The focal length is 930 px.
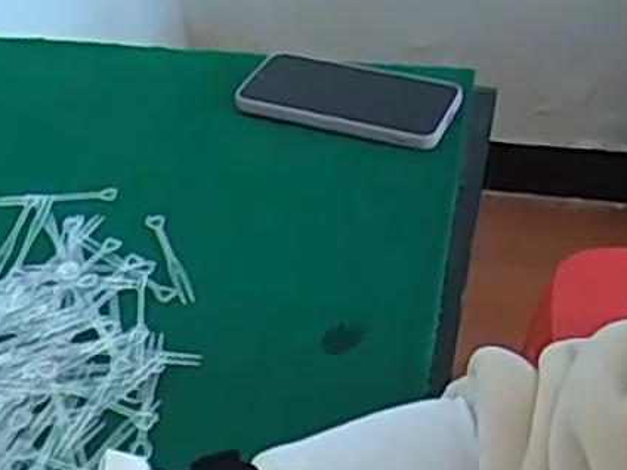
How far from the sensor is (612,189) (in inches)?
67.44

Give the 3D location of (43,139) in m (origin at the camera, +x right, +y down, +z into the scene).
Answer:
(-0.201, -0.071, 0.689)

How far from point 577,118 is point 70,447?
1.343 meters

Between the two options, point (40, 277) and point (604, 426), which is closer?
point (604, 426)

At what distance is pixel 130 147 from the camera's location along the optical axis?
67.7cm

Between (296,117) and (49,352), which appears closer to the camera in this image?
(49,352)

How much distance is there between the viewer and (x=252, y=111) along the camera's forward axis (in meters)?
0.681

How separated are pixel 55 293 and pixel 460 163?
0.287m

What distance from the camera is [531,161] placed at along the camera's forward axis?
1.714 meters

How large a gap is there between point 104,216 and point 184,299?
0.097 metres

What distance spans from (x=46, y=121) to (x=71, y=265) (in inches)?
6.69

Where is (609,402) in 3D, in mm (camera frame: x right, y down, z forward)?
(108, 61, 343)

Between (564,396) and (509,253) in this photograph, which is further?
(509,253)

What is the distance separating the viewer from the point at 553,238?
159.2 centimetres

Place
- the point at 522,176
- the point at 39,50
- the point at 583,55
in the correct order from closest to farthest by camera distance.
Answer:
the point at 39,50 → the point at 583,55 → the point at 522,176

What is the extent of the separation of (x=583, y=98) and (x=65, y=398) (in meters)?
1.303

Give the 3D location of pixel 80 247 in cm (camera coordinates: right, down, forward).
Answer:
(-14.5, 0.8, 57.6)

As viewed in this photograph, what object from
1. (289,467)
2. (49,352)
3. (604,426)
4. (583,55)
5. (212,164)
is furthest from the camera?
(583,55)

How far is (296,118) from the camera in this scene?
2.191ft

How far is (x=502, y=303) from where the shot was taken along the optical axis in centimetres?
154.0

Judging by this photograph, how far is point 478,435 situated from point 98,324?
23.7cm

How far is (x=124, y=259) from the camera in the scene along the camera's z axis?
22.45 inches

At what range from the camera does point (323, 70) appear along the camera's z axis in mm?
701
